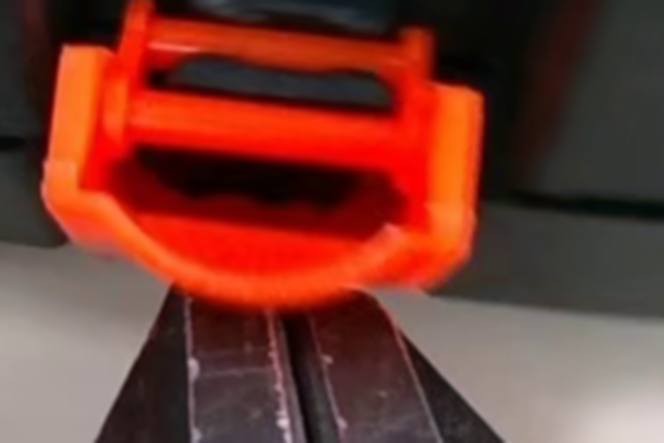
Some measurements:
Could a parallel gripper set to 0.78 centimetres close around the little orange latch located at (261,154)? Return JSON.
{"value": false}
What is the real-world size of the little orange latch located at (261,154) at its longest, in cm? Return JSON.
{"value_cm": 2.8}
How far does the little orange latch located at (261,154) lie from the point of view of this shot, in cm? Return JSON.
{"value_cm": 7.4}
